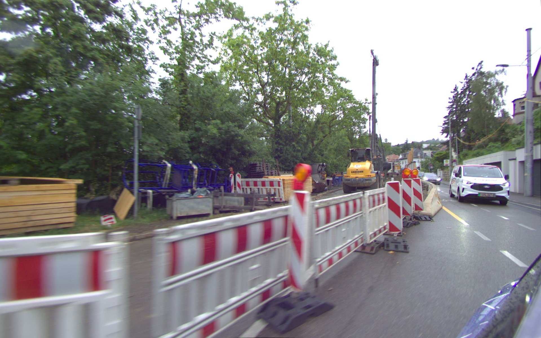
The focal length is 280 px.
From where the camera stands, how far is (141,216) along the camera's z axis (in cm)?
792

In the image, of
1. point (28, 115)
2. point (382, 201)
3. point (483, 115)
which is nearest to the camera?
point (382, 201)

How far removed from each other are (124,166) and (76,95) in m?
2.41

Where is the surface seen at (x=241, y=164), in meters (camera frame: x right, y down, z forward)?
(-1.18, -0.06, 13.02)

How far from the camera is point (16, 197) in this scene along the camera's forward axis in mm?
5781

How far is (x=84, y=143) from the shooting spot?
8687mm

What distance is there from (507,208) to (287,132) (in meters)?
14.4

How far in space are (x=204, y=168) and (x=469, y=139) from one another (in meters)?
58.0

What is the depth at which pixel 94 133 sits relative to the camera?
843cm

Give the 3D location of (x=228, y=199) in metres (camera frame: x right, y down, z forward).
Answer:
(-1.27, 1.10, 9.39)

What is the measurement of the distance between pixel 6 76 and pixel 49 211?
216 inches

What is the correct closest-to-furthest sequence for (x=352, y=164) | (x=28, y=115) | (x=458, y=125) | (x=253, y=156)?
1. (x=28, y=115)
2. (x=253, y=156)
3. (x=352, y=164)
4. (x=458, y=125)

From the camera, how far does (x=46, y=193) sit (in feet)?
20.1

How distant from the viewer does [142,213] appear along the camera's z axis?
316 inches

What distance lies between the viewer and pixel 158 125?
9308 millimetres

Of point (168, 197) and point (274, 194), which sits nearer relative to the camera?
point (168, 197)

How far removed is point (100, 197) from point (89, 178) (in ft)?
2.55

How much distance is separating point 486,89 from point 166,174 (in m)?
47.6

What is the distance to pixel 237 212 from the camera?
30.7 feet

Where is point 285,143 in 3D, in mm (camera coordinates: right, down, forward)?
(1486, -1723, 22338)

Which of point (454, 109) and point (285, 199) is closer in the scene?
point (285, 199)

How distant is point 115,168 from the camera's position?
904cm

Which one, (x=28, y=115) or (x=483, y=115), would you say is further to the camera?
(x=483, y=115)
